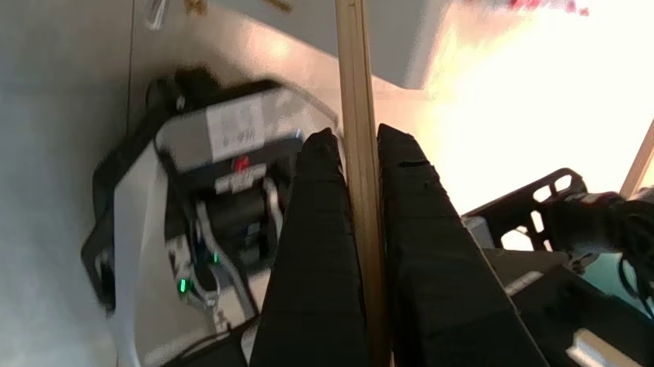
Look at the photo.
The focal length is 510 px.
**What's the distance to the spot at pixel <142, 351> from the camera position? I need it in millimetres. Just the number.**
950

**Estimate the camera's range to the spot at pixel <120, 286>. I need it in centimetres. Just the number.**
88.7

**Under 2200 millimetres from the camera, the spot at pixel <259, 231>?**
Yep

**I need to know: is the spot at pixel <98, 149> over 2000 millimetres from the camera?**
Nope

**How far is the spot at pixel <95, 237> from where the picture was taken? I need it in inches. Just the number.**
32.6

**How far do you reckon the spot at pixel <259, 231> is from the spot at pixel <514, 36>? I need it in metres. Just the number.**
0.976

